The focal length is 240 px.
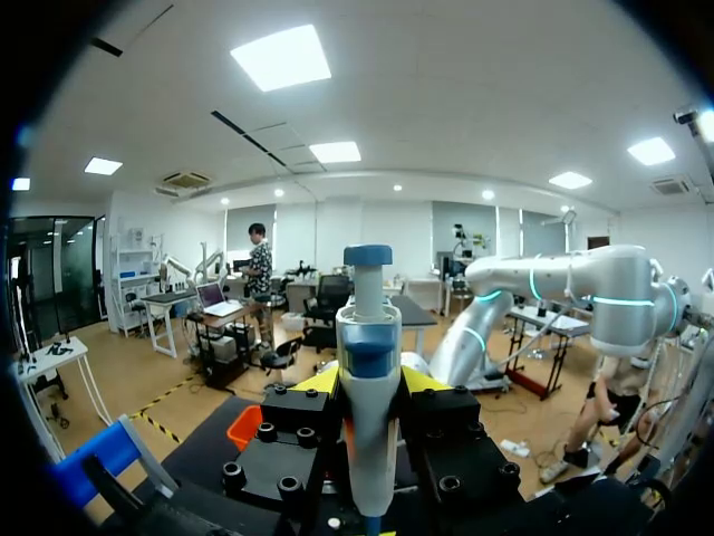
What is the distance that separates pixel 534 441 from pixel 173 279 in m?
5.575

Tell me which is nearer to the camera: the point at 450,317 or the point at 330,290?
the point at 330,290

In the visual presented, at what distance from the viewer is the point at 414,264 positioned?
514.1 centimetres

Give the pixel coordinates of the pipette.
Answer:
[368, 369]

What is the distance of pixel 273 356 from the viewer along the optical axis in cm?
190.1

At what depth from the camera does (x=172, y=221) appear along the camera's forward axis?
366.4 cm

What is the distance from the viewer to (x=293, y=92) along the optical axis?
1440 mm

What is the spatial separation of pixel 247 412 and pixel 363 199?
5029mm

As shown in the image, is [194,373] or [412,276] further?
[412,276]

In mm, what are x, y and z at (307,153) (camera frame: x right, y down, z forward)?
(-829, -1699, 2796)

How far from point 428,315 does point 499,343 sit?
1.930 meters

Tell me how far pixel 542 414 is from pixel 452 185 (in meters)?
3.711

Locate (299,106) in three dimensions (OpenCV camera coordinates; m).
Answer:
(-0.636, -1.587, 1.679)

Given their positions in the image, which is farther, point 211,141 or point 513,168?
point 513,168

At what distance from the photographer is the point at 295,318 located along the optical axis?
355.6 centimetres

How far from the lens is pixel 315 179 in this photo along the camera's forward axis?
362.8 centimetres

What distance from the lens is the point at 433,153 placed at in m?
2.755

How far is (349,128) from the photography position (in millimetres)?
2185
